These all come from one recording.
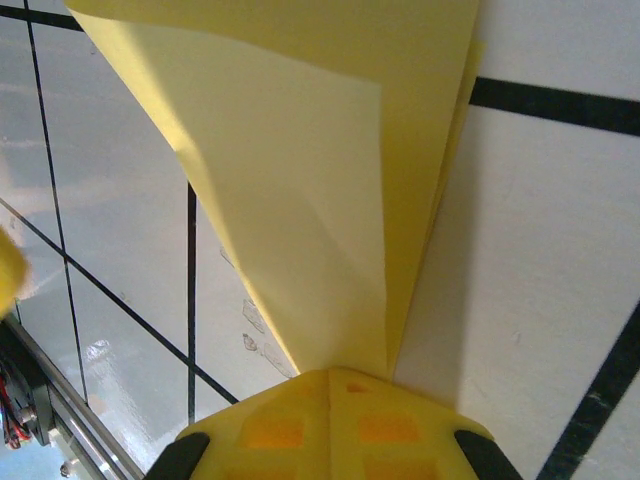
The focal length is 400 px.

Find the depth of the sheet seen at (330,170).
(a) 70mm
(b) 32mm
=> (a)
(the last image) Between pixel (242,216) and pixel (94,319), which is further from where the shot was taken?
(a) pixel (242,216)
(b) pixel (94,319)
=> (b)
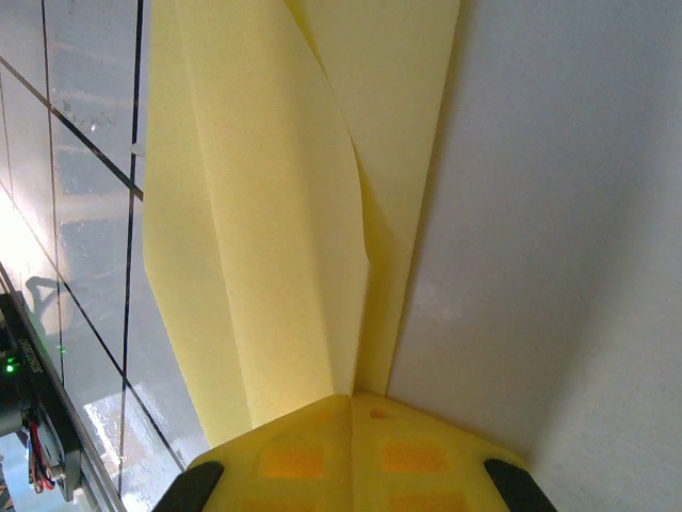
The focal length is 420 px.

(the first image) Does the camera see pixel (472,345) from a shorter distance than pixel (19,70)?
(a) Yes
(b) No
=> (a)
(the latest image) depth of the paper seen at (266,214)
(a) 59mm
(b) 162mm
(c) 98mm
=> (c)
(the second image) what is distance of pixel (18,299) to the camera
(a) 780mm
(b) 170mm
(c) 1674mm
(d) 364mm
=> (d)
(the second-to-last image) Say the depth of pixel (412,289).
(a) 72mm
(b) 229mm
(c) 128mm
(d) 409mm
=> (a)
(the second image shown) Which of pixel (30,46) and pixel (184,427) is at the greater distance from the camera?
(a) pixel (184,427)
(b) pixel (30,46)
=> (b)
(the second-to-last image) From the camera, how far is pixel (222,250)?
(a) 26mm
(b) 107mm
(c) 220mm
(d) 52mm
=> (b)
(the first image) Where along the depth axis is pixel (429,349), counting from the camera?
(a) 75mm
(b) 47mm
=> (a)
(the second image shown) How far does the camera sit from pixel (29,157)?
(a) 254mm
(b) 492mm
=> (a)
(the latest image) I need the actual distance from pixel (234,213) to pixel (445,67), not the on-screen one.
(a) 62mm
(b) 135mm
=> (a)
